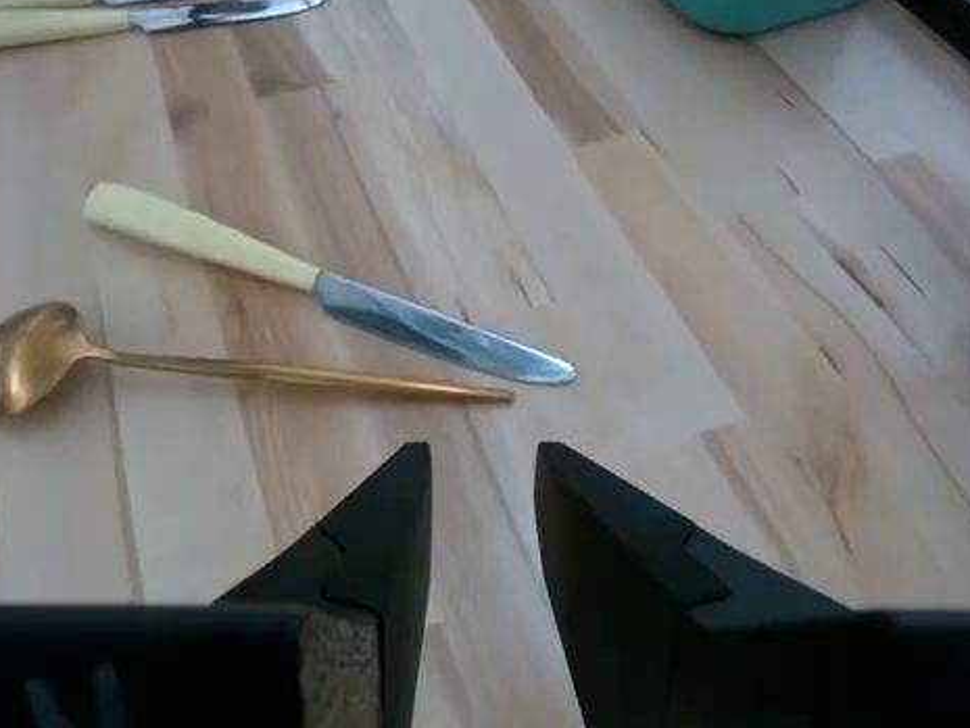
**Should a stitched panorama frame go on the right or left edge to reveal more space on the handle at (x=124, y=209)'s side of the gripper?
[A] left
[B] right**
A

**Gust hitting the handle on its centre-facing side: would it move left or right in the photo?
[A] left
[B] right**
A

